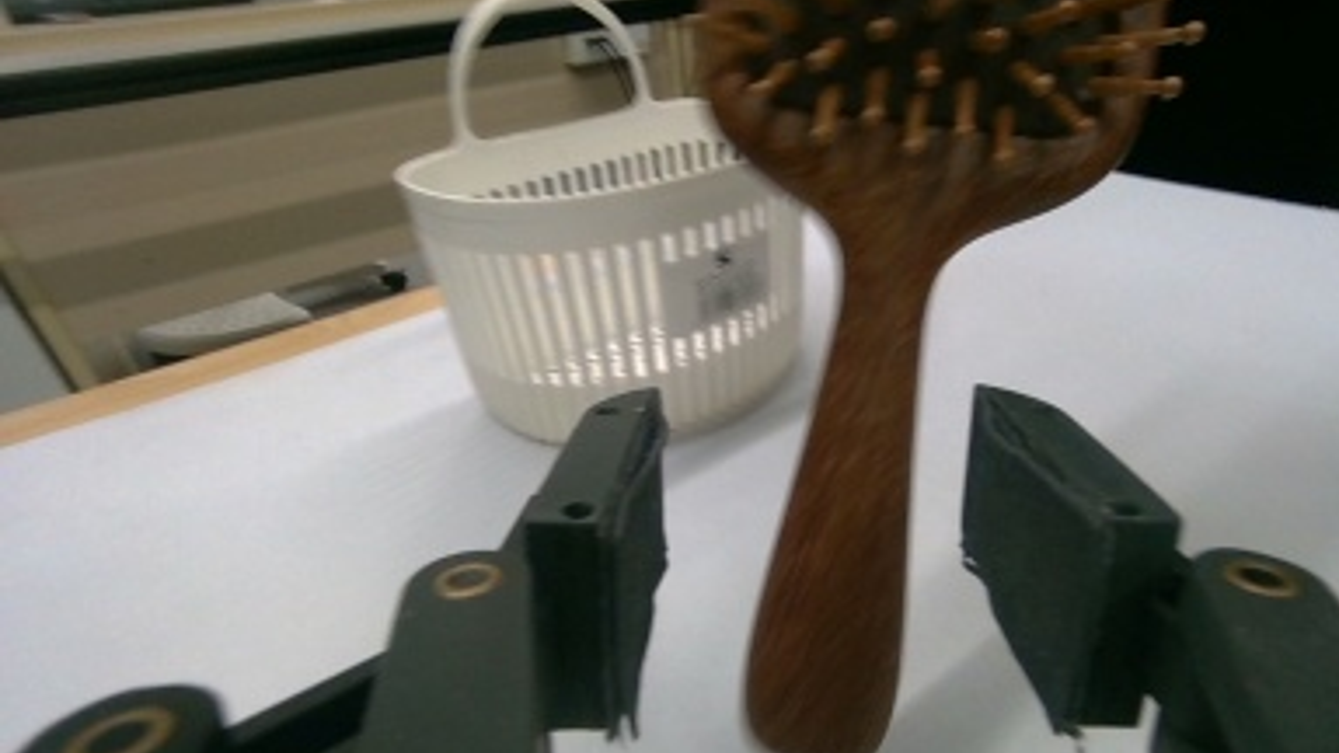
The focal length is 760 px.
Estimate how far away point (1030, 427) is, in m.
0.089
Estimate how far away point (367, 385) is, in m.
0.358
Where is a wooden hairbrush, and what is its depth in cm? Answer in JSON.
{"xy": [932, 106], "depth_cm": 12.8}
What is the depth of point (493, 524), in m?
0.263
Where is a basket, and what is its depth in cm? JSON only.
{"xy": [608, 238], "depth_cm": 24.6}
